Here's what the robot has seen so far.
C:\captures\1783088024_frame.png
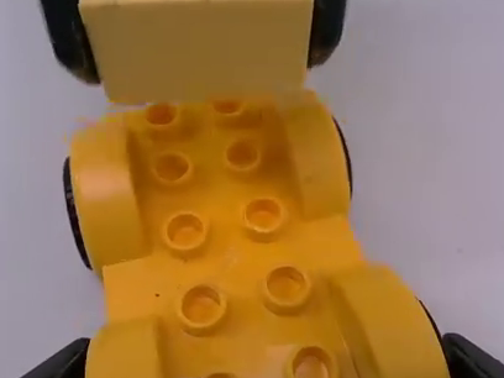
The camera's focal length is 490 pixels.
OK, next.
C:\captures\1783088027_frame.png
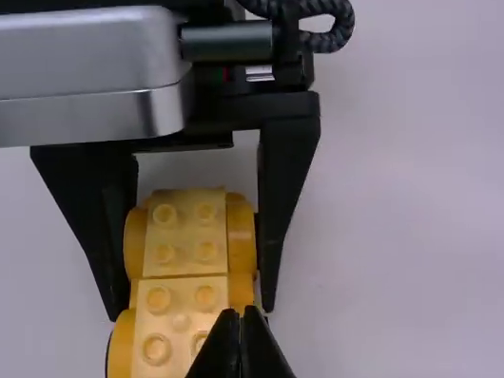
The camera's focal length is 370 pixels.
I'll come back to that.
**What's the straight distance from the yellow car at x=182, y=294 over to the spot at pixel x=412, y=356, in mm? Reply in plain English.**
Roughly 107 mm in a straight line.

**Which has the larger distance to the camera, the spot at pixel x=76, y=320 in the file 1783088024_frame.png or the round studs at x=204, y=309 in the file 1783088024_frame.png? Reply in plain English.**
The spot at pixel x=76, y=320 in the file 1783088024_frame.png is further away.

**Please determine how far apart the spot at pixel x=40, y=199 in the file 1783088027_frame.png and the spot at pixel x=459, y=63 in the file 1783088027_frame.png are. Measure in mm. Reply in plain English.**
304 mm or so.

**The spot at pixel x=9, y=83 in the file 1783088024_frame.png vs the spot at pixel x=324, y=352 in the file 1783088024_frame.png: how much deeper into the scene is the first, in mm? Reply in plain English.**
Close to 79 mm.

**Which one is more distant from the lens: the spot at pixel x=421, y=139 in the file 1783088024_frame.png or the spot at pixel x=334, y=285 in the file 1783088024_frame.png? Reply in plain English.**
The farther one is the spot at pixel x=421, y=139 in the file 1783088024_frame.png.

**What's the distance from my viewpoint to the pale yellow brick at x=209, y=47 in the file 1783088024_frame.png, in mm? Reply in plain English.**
About 72 mm from the camera.

